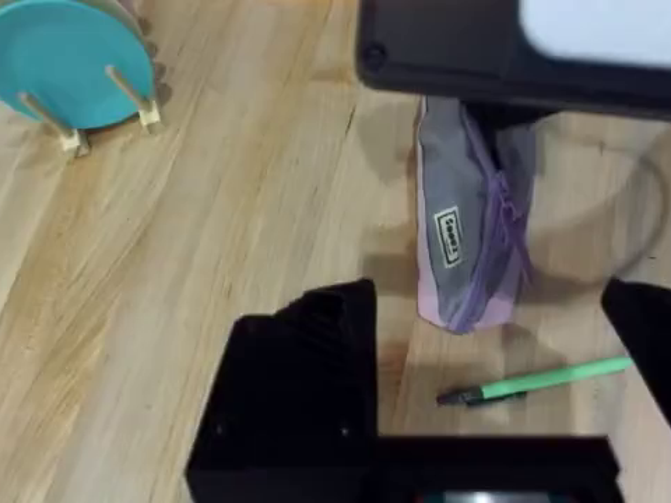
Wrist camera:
Between pixel (375, 111) and pixel (488, 376), which is further from where the shot was taken? Answer in a sentence.
Measured from the camera, the farther of pixel (488, 376) and pixel (375, 111) is pixel (375, 111).
Estimate the true distance between pixel (243, 172) and the wooden rack at (148, 116). Answer in a sentence.
Taking depth into account, pixel (243, 172) and the wooden rack at (148, 116) are 9cm apart.
Find the distance between the wooden rack at (148, 116) and the camera. Answer in a sentence.
The distance from the camera to the wooden rack at (148, 116) is 45cm.
Compute the depth difference, pixel (638, 172) minus pixel (668, 55). Answer in a sentence.
Along the optical axis, pixel (638, 172) lies beyond pixel (668, 55) by 30cm.
How far does the camera sit from pixel (243, 172)? Answer in a sentence.
The camera sees pixel (243, 172) at a depth of 44cm.
So how far away from us is pixel (639, 203) in this picture? Answer in a sentence.
Looking through the camera, pixel (639, 203) is about 39cm away.
Where along the depth axis is pixel (452, 140), counting from the camera? Answer in a sentence.
In camera coordinates, pixel (452, 140) has a depth of 34cm.
